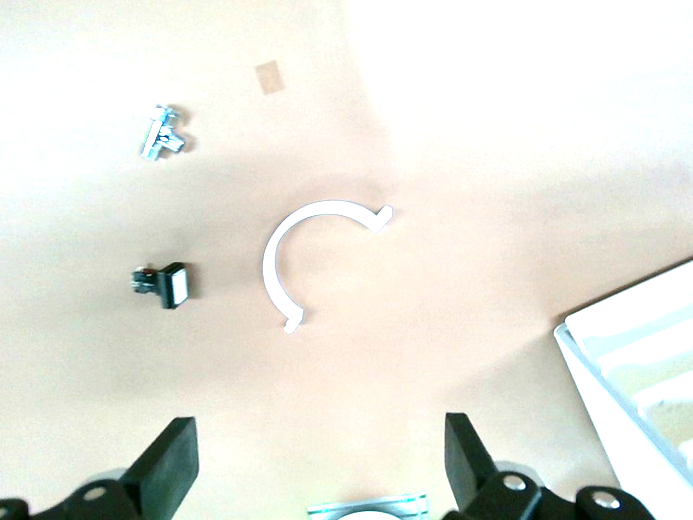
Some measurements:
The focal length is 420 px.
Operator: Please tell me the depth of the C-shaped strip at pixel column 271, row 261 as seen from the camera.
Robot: 51.3 cm
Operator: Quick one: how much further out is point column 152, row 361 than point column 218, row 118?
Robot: 11.7 cm
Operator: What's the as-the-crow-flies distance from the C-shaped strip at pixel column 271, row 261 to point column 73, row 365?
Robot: 32.7 cm
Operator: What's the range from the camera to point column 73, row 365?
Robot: 57.6 cm
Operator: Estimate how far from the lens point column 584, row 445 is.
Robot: 64.0 cm
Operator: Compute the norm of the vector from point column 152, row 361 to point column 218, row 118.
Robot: 34.1 cm
